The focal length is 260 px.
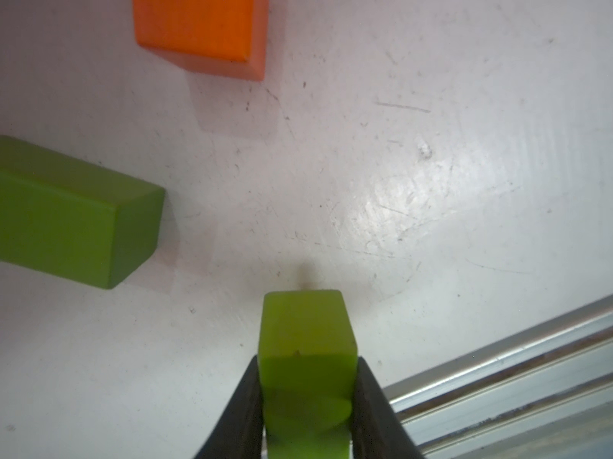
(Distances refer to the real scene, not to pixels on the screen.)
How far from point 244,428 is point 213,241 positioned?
0.220 feet

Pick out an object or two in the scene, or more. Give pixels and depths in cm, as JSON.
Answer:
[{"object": "block", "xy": [307, 329], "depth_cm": 8.2}]

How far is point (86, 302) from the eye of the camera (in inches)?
4.73

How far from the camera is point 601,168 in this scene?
0.344 ft

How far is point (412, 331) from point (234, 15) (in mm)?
138

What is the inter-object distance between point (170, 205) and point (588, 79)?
16.5 centimetres

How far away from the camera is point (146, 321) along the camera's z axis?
12.4 cm

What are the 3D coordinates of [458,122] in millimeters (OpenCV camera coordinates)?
(58, -38, 98)

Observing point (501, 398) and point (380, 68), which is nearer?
point (380, 68)

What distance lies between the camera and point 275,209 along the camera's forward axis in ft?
0.352

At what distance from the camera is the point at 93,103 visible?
9.3cm

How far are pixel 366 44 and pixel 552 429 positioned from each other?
21.4 cm

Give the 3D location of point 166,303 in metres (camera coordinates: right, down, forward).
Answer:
(-0.066, 0.033, 0.121)

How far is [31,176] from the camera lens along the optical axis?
0.075 meters

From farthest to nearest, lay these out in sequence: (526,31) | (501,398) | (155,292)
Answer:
1. (501,398)
2. (155,292)
3. (526,31)

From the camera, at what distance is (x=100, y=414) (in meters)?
0.144

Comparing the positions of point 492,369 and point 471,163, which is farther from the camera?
point 492,369

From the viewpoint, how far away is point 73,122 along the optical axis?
9.5 cm
